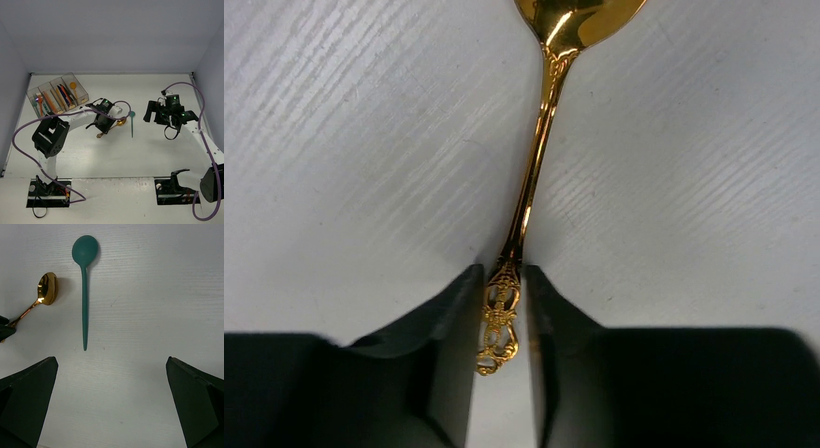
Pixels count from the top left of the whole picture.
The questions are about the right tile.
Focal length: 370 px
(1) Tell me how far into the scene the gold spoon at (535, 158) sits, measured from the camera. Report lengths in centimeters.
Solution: The gold spoon at (535, 158) sits about 12.5 cm away.
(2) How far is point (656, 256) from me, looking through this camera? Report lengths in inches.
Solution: I'd estimate 5.9 in.
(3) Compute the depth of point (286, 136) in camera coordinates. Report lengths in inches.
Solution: Around 4.6 in.
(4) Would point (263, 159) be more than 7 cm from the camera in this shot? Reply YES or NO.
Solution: YES
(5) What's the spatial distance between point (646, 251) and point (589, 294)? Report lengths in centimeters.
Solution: Somewhere around 3.0 cm.
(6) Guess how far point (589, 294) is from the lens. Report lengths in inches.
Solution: It's 6.2 in away.
